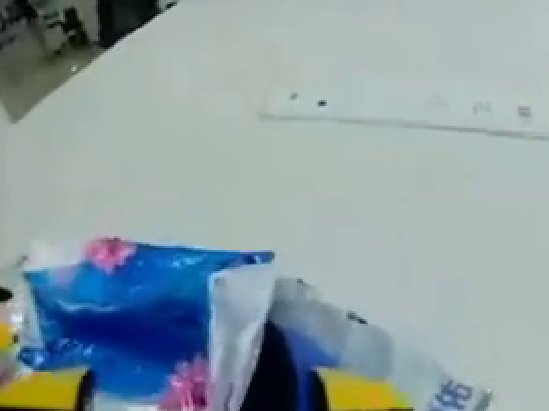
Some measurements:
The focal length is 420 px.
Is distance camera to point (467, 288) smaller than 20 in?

yes

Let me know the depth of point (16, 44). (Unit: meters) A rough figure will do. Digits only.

3.94

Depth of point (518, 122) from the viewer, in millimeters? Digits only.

311

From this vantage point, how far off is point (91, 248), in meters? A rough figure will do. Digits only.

0.24

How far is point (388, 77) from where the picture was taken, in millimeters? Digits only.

407

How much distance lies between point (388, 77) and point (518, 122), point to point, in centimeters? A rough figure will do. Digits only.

15

